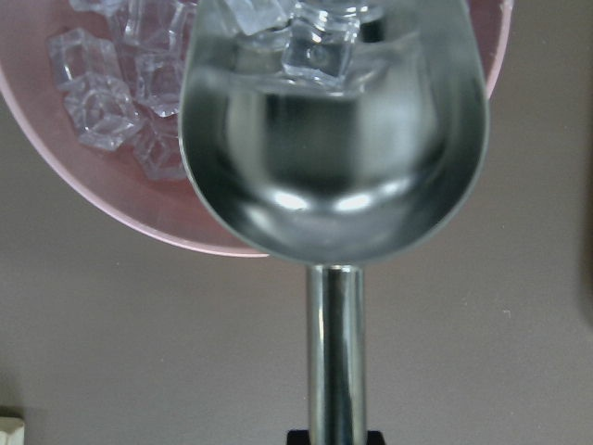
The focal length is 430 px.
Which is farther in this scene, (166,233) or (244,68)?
(166,233)

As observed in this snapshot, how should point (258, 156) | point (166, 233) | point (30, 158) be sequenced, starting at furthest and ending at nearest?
1. point (30, 158)
2. point (166, 233)
3. point (258, 156)

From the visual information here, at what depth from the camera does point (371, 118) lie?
0.137 metres

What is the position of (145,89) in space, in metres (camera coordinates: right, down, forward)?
(-0.069, -0.059, 0.194)

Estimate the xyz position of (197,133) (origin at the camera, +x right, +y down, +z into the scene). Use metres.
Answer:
(-0.032, -0.028, 0.138)

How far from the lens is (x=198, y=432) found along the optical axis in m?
0.263

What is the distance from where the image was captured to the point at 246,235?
0.418ft

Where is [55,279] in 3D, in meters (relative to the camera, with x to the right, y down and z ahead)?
(-0.145, 0.035, 0.256)

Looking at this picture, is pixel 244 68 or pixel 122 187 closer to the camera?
pixel 244 68

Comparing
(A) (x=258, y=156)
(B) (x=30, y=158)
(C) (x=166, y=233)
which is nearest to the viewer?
(A) (x=258, y=156)

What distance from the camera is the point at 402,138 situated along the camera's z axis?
13.7 cm

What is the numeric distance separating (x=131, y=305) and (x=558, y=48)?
304 millimetres

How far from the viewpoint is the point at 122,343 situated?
0.850ft

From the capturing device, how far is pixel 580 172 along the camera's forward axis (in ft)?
0.874

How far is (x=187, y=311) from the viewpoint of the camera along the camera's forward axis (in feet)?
0.853

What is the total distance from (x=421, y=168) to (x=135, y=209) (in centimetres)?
11.6

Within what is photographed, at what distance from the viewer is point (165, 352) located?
26.0 cm

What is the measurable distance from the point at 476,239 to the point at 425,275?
3.9 cm

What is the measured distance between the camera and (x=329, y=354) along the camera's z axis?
10.7cm

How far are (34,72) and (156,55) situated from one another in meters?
0.050

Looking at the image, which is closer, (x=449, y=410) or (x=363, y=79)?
(x=363, y=79)

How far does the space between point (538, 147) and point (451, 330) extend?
0.125 metres

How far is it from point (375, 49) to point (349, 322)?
8.8cm
